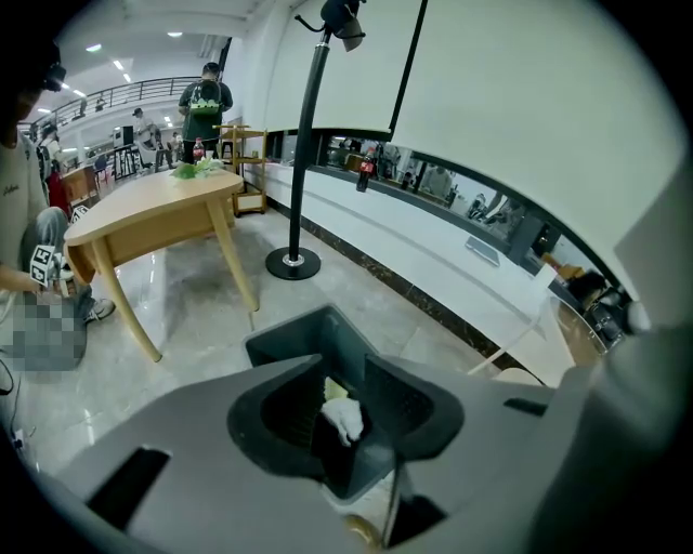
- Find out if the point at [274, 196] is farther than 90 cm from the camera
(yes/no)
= yes
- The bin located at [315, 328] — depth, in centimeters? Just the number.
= 31.5
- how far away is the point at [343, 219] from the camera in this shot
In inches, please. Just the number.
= 36.0
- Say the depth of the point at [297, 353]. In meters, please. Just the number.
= 0.307
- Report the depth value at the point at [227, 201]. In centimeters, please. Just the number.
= 34.3
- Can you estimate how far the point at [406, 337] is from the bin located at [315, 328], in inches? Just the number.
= 18.6
